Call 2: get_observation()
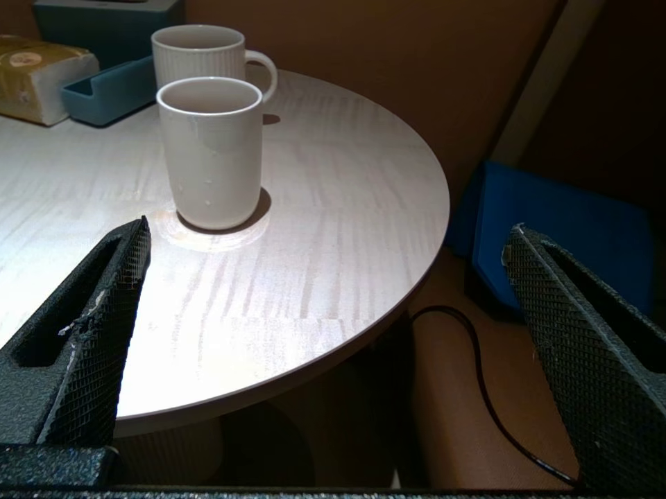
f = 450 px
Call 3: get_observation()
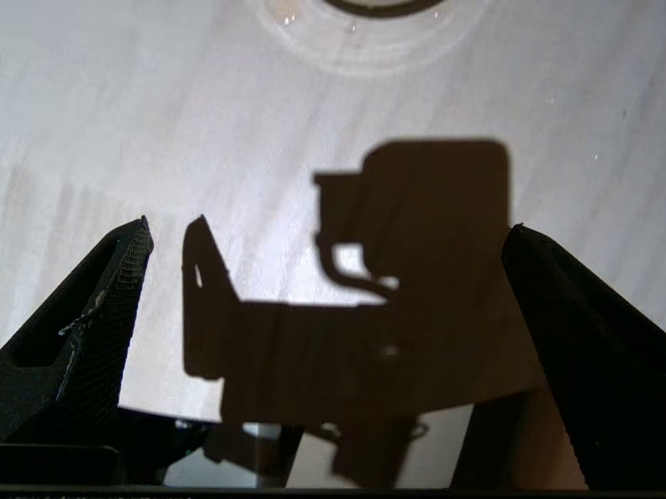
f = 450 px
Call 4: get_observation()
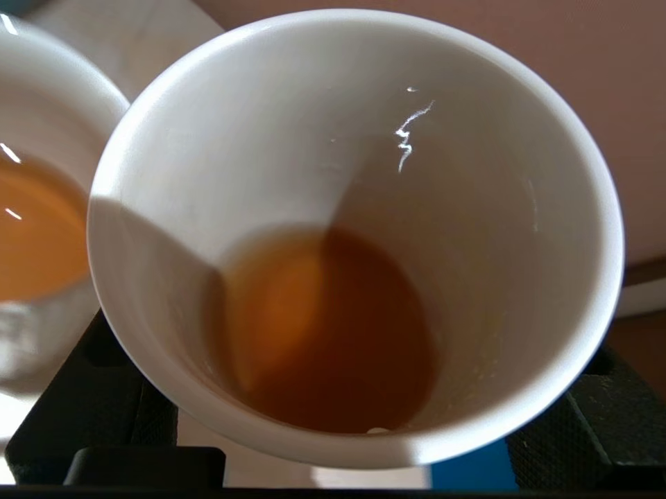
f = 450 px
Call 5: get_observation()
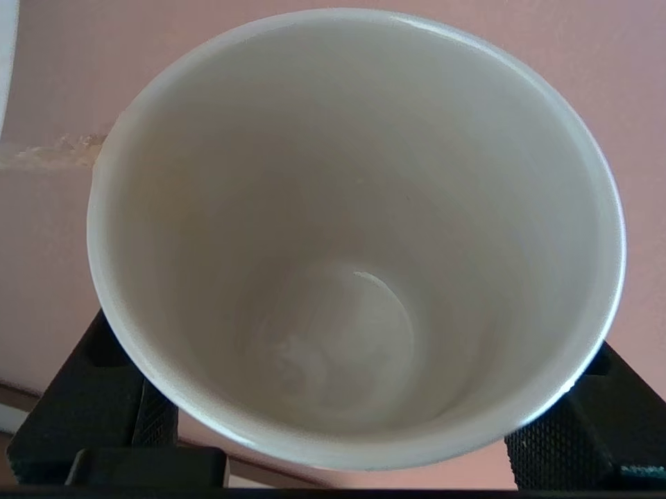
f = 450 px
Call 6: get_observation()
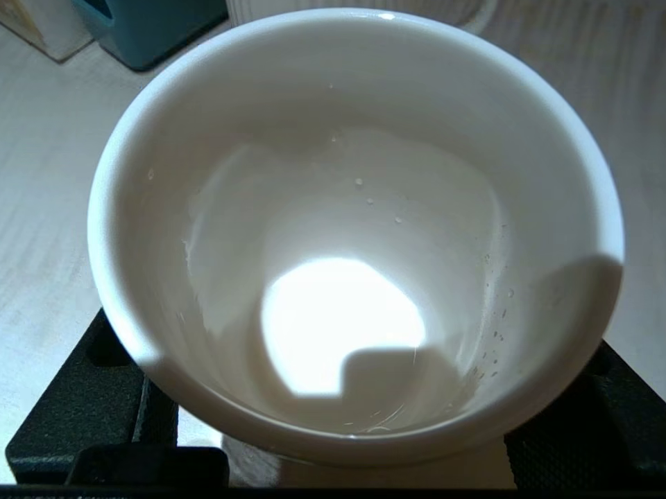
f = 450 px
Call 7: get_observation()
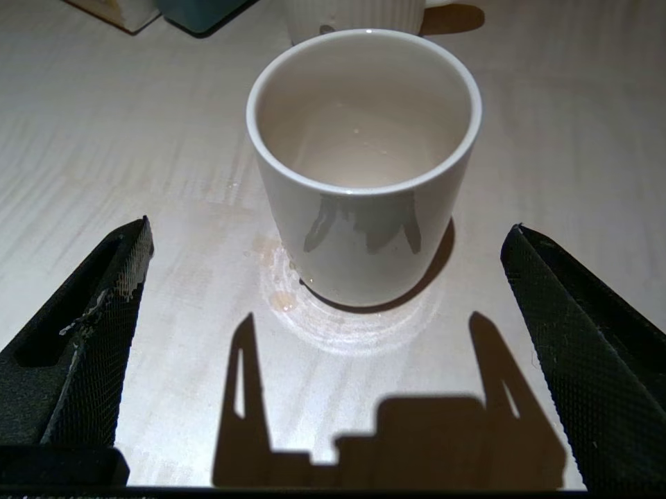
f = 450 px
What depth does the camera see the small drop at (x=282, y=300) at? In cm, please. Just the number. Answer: 21.5
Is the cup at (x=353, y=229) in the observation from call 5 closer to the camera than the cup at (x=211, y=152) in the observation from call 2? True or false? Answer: true
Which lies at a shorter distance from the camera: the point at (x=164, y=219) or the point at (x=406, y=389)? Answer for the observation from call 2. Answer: point at (x=164, y=219)
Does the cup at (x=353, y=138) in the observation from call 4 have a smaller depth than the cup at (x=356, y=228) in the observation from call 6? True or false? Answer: true
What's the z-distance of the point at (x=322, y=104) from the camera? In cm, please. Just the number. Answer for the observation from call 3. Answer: 15.7
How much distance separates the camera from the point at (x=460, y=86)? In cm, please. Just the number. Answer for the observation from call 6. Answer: 8.3
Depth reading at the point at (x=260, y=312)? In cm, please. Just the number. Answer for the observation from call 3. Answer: 15.9
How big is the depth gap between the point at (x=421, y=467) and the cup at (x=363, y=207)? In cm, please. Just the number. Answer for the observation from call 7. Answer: 4.9
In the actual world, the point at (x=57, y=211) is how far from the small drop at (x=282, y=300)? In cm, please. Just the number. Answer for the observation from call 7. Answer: 14.6
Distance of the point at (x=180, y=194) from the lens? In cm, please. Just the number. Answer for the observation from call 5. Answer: 8.6
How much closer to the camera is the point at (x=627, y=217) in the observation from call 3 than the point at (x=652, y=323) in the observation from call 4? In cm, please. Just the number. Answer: 30.2
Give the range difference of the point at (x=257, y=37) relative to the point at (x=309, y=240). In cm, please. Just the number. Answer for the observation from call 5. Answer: -5.7
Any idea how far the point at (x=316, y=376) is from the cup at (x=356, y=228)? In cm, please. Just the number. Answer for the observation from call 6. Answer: 4.8
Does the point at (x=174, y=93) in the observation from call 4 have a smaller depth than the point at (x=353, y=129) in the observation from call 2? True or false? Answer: true
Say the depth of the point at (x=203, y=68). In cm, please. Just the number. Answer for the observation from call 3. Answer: 15.9
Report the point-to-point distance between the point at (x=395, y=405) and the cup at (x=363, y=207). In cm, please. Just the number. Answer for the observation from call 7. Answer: 10.1
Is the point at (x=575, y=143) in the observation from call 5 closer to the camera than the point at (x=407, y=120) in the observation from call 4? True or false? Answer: true
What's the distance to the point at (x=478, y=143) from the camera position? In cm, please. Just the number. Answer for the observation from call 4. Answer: 8.8
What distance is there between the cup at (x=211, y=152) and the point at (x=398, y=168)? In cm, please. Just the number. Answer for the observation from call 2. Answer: 21.0
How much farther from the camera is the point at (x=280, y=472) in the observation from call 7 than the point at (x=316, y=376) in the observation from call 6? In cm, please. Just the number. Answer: 4.1
